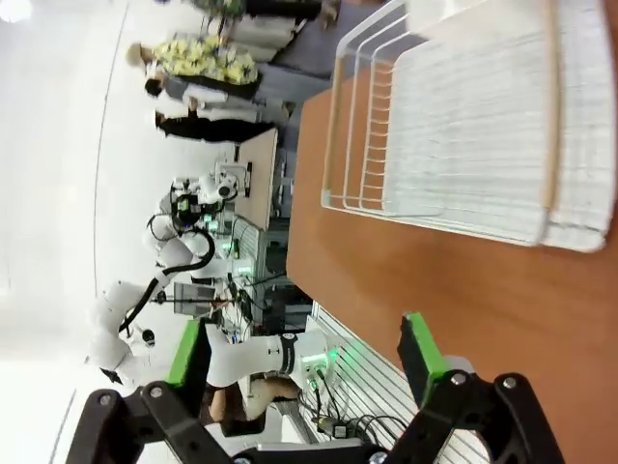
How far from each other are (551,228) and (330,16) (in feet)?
12.088

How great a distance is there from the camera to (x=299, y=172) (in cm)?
117.3

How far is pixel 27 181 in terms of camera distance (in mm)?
3882

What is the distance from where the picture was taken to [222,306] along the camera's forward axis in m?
2.935

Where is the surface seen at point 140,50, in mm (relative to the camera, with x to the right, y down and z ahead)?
(-1255, -1391, 2119)

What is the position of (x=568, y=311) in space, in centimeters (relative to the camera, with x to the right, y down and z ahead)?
(28.9, 8.2, 30.9)

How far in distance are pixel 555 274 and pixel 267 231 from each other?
1907 mm

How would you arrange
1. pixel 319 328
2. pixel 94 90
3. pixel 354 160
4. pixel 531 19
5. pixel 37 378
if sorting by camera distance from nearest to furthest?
pixel 531 19
pixel 354 160
pixel 319 328
pixel 37 378
pixel 94 90

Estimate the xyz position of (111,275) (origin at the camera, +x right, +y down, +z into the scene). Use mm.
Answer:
(-2907, 535, 4550)

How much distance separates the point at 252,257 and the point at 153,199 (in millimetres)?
3262

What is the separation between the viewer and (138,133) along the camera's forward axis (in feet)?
15.144

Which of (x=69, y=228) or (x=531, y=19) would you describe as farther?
(x=69, y=228)

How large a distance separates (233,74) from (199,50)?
1.052 ft

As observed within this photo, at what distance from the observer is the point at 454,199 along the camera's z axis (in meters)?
0.503

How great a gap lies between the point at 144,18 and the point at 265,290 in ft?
16.158

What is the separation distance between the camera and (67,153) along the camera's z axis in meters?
4.159

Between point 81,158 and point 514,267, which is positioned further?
point 81,158

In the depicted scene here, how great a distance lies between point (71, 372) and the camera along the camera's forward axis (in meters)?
4.015

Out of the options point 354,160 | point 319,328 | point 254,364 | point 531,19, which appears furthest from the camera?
point 319,328

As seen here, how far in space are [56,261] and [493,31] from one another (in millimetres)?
5538

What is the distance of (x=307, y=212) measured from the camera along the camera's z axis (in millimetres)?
1084

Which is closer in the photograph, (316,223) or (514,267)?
(514,267)

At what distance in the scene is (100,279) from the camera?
4.488 meters
